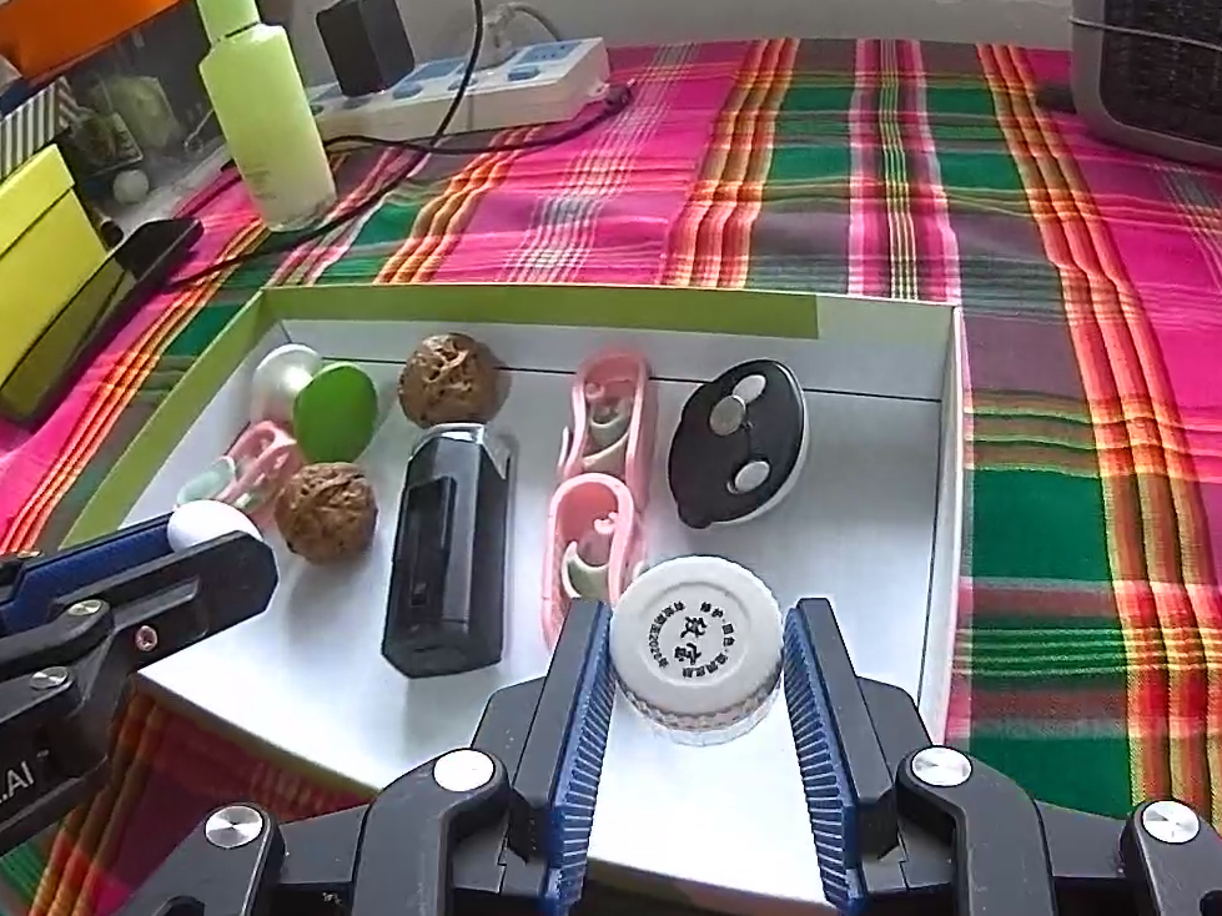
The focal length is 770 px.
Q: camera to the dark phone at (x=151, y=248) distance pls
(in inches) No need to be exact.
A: 14 in
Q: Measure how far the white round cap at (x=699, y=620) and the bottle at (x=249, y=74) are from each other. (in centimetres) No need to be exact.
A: 36 cm
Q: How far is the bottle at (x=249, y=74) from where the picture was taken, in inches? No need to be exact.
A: 12 in
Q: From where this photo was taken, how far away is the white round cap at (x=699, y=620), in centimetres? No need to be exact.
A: 11 cm
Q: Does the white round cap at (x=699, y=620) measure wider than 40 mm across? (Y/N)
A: N
